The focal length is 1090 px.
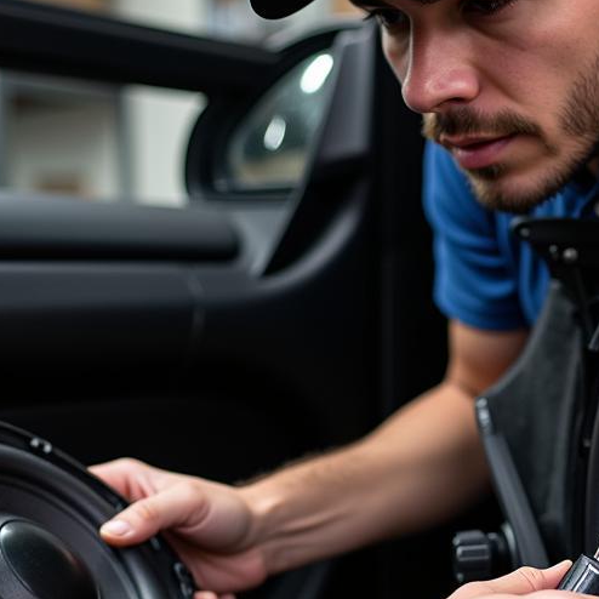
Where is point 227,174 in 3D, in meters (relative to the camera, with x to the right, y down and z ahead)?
(-0.09, -0.16, 1.43)

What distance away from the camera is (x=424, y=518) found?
3.44 feet

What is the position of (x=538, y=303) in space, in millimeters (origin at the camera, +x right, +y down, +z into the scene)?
(223, 4, 1001)

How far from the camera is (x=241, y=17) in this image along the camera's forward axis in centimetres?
369

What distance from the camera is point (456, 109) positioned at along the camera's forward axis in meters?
0.81

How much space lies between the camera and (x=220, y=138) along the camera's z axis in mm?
1429

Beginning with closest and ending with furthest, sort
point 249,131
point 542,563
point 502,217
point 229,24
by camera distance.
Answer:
point 542,563 → point 502,217 → point 249,131 → point 229,24

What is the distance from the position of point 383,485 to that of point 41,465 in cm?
34

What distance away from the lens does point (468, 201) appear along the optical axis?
1.03 m

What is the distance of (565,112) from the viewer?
2.64 feet

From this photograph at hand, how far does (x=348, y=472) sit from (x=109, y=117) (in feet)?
11.6

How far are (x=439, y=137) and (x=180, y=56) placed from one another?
0.55 metres

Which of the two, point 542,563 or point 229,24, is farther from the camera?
point 229,24

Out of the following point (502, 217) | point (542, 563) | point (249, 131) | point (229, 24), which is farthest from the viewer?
point (229, 24)

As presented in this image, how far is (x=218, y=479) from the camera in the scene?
44.4 inches

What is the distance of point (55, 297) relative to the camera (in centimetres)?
102

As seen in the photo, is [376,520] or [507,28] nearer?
[507,28]

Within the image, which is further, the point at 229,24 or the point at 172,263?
the point at 229,24

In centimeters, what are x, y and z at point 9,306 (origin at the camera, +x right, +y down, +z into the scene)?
(-25, 1, 99)

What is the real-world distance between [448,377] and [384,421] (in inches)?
3.4

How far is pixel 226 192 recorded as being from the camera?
4.61 feet

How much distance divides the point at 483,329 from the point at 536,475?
0.78ft

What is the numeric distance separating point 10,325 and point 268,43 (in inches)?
24.5
